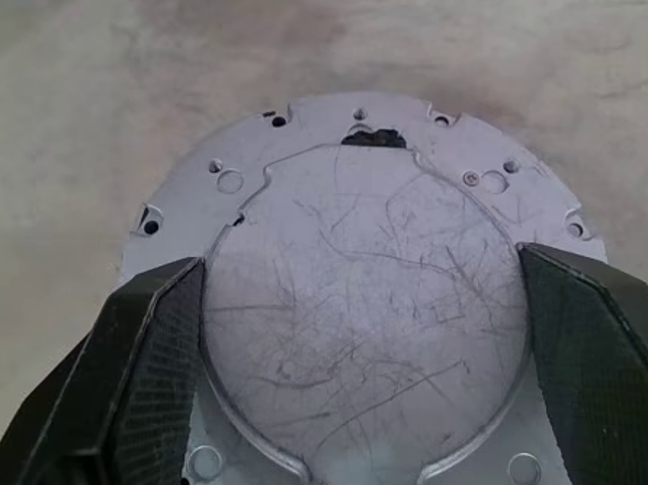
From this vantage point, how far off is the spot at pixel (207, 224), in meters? It's 0.110 meters away.
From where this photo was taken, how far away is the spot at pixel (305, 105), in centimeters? It's 12.1 centimeters away.
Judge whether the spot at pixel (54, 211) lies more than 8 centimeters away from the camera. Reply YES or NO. YES
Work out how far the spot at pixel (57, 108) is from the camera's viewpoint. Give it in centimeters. Roughly 18.7 centimeters.
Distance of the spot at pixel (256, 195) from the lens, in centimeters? 11.1 centimeters or so.
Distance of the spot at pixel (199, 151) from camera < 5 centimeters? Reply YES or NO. NO
